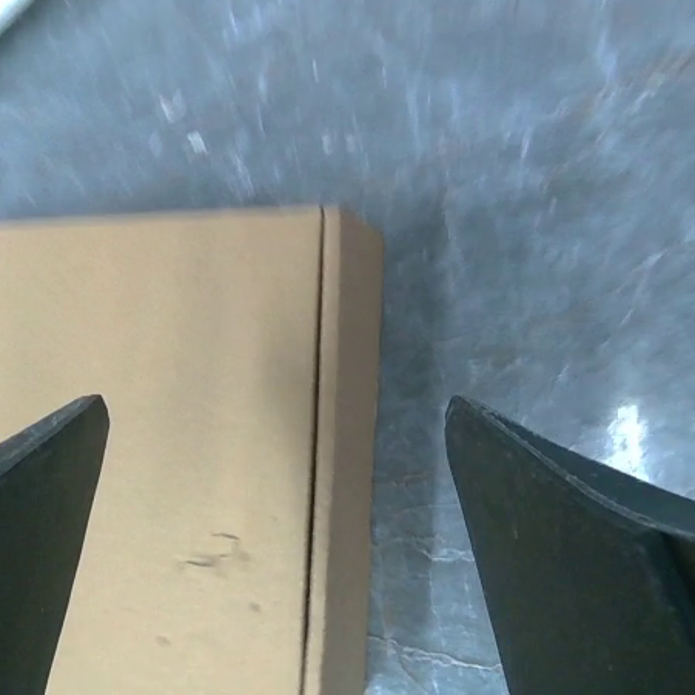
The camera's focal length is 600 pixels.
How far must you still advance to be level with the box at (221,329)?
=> 0.048m.
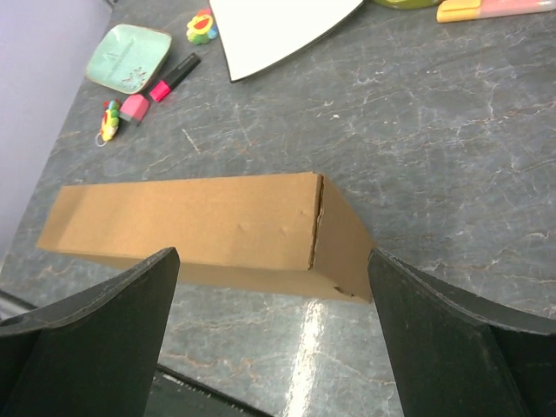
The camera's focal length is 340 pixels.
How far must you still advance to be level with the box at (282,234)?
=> 0.038m.
